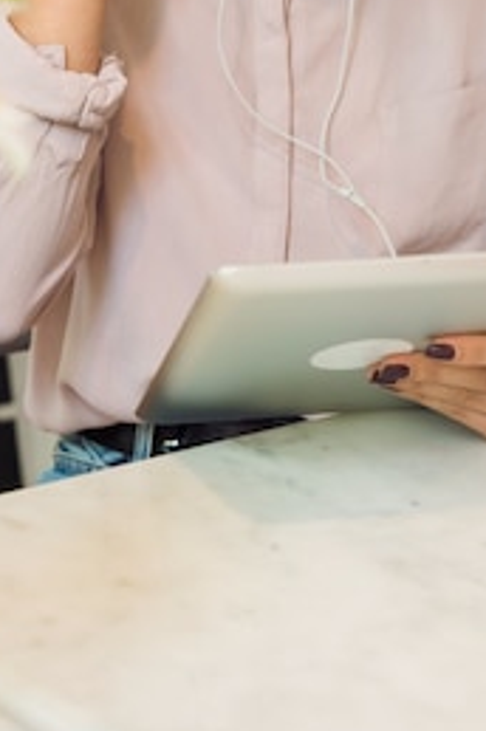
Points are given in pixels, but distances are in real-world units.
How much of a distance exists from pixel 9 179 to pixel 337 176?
0.98 feet

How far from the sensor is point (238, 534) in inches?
37.4

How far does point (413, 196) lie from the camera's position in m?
1.43

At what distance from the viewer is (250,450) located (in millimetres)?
1084

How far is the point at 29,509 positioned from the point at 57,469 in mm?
444

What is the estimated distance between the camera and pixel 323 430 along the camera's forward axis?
1.13m

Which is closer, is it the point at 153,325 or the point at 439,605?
the point at 439,605

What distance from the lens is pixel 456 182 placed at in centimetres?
145

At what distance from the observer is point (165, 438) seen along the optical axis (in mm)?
1336

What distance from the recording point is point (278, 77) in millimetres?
1391

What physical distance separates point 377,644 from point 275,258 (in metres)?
0.61

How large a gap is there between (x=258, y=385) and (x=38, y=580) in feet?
0.75

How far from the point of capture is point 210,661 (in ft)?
2.63

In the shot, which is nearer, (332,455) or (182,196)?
(332,455)

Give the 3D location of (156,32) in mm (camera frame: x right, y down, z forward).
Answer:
(-67, -257, 1378)

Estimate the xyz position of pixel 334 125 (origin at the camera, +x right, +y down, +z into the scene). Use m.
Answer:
(0.07, -0.19, 1.41)

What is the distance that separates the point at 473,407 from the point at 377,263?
0.55 feet

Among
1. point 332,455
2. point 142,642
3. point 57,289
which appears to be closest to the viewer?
point 142,642

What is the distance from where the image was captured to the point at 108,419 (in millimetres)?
1370

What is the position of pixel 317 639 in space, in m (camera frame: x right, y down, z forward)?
(0.03, 0.12, 0.82)

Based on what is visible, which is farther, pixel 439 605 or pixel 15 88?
pixel 15 88

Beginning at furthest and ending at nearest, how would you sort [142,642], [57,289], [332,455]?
[57,289]
[332,455]
[142,642]

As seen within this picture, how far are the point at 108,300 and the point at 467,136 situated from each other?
0.33 meters
